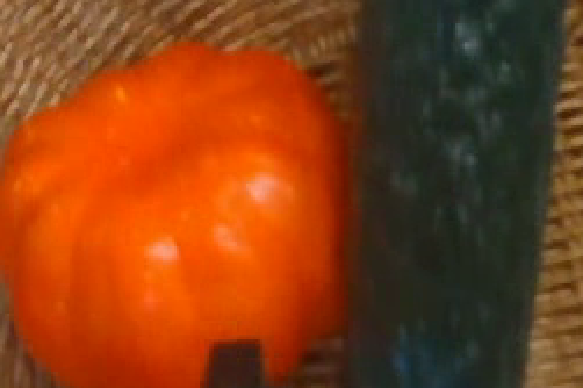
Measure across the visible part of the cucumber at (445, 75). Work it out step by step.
Physical span ≈ 3.6 cm
Opposite edges: (358, 64), (556, 89)
Span in pixels = sqrt((556 - 358)^2 + (89 - 64)^2) = 200 px
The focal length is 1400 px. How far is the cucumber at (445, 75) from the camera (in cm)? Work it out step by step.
Distance = focal length * physical span / span in pixels = 1400 * 3.6 / 200 = 25.2 cm
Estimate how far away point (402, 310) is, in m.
0.250
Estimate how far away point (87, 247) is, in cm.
26.8
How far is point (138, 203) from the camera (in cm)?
27.0
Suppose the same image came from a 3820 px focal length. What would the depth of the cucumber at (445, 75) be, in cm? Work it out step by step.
Distance = focal length * physical span / span in pixels = 3820 * 3.6 / 200 = 68.8 cm
